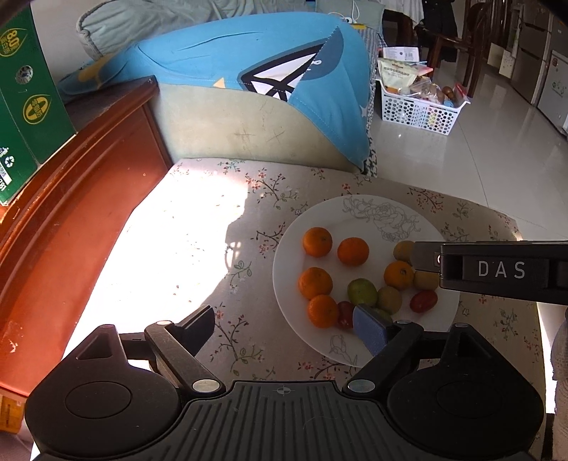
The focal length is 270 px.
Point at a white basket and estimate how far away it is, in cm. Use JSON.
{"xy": [407, 111], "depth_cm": 97.7}
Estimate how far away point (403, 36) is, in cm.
165.6
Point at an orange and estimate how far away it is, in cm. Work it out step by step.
Position in the image: (322, 307)
Opposite edges: (308, 316), (337, 306)
Apparent span = √((337 - 308)² + (316 - 306)²) = 31 px
Actual span ≈ 2.7 cm
Distance = focal length × actual span / apparent span = 270 × 2.7 / 31 = 23.5 cm
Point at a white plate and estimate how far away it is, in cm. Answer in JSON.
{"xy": [383, 221], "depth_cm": 30.2}
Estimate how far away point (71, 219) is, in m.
0.244
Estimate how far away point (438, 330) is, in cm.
21.7
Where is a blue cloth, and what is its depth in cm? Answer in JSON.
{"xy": [212, 53], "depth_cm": 25.9}
